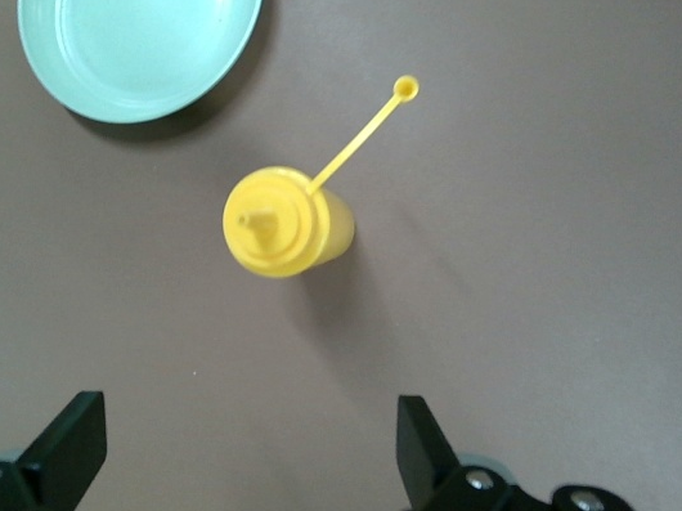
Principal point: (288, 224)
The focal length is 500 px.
Tell me the x, y, z offset in inches from the gripper's fingertips to the yellow plastic squeeze bottle, along camera axes x forward, y left, z up.
(1.3, -0.4, 2.3)
